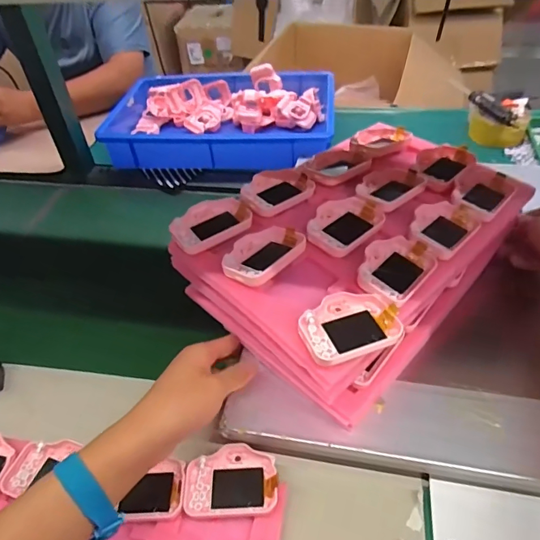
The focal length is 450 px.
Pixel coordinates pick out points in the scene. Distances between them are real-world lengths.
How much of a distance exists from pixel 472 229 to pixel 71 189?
67.3 centimetres

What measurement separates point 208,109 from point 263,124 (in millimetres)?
130

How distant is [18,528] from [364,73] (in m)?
1.60

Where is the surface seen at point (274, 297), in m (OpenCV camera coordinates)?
(0.004, 0.025, 0.405)

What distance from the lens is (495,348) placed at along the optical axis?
2.047 ft

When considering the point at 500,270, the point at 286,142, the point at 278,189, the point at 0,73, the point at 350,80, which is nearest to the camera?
the point at 278,189

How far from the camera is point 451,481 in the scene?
1.331ft

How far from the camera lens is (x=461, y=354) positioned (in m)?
0.65

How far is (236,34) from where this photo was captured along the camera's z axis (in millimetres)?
2088

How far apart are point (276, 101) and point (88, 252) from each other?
484mm

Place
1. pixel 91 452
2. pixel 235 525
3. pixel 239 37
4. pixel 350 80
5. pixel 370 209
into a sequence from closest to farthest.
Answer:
1. pixel 91 452
2. pixel 235 525
3. pixel 370 209
4. pixel 350 80
5. pixel 239 37

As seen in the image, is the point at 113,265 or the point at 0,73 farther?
the point at 0,73

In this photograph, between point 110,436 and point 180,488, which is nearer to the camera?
point 110,436

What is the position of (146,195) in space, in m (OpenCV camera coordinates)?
(-0.224, -0.136, 0.816)

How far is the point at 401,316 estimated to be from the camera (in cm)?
41.1

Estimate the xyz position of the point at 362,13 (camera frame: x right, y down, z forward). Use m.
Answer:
(0.447, -1.237, 2.160)

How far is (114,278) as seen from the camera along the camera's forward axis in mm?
829

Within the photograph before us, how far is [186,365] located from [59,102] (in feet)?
2.01

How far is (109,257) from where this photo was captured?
0.82 meters

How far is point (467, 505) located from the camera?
40.4 centimetres

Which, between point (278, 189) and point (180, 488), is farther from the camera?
point (278, 189)

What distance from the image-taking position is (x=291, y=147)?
78.6 cm

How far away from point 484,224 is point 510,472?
0.25 meters
